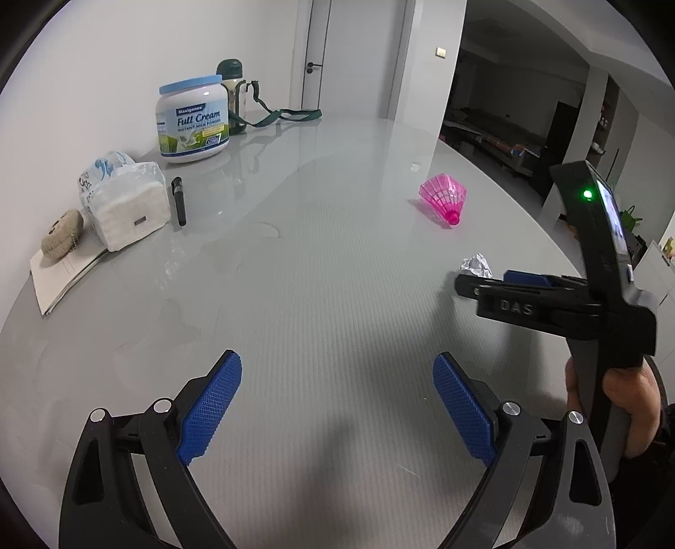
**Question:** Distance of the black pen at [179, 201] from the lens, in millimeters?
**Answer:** ~266 millimeters

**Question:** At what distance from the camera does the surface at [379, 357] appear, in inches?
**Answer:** ~6.7 inches

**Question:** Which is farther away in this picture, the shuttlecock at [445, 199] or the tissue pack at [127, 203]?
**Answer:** The shuttlecock

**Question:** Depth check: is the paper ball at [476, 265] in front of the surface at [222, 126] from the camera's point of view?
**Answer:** Yes

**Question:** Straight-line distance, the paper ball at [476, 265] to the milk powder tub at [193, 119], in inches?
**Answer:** ~18.3 inches

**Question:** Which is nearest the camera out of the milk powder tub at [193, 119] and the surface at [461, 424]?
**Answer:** The surface at [461, 424]

